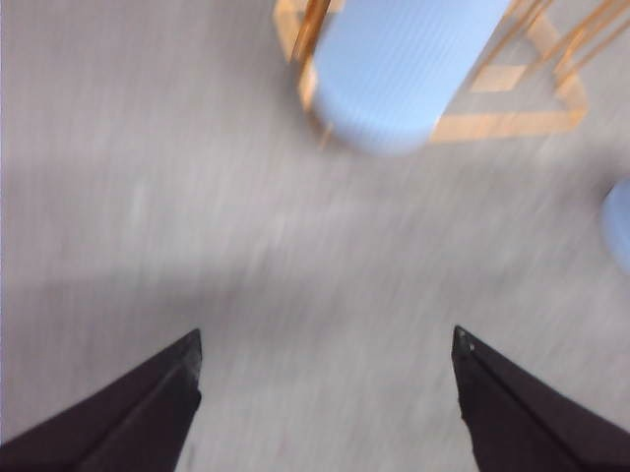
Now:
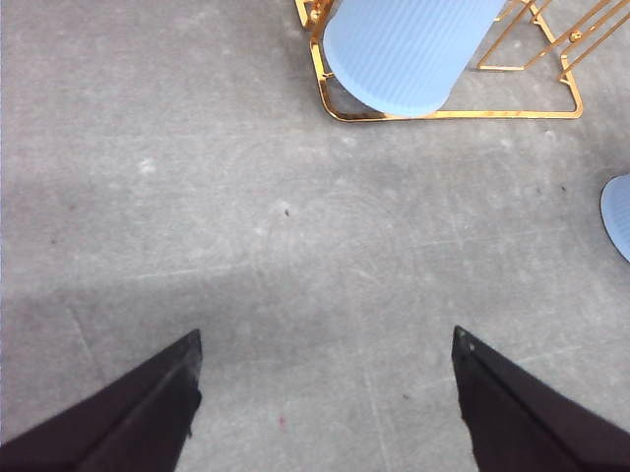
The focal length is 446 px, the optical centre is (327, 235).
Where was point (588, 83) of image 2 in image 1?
[587, 90]
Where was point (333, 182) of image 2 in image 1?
[328, 198]
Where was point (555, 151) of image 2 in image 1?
[554, 161]
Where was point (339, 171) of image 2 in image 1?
[334, 187]
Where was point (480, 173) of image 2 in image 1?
[478, 185]
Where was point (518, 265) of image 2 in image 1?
[516, 279]
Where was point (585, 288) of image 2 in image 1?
[585, 301]
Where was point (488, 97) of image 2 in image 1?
[486, 108]
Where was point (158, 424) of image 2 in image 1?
on the gripper
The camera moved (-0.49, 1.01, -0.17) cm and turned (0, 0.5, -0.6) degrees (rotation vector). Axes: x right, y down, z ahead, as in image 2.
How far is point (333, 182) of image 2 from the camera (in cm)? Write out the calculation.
Match in image 1: (328, 198)
Lens distortion: small
Corrected for the turn = (328, 198) rotated by (0, -0.5, 0.6) degrees = (324, 198)
Disparity in y = 198 - 182 = 16 px
Pixels from centre = 198 - 235 = -37 px
Depth = (focal length · move down - pixels from centre · move ahead) / disparity = (446 · 1.01 - (-37) · (-0.17)) / 16 = (450.46 - 6.29) / 16 = 444.17 / 16 = 27.8 cm
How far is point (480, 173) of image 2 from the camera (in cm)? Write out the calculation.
Match in image 1: (478, 185)
Lens distortion: small
Corrected for the turn = (478, 185) rotated by (0, -0.5, 0.6) degrees = (474, 187)
Disparity in y = 187 - 173 = 14 px
Pixels from centre = 187 - 235 = -48 px
Depth = (focal length · move down - pixels from centre · move ahead) / disparity = (446 · 1.01 - (-48) · (-0.17)) / 14 = (450.46 - 8.16) / 14 = 442.3 / 14 = 31.6 cm
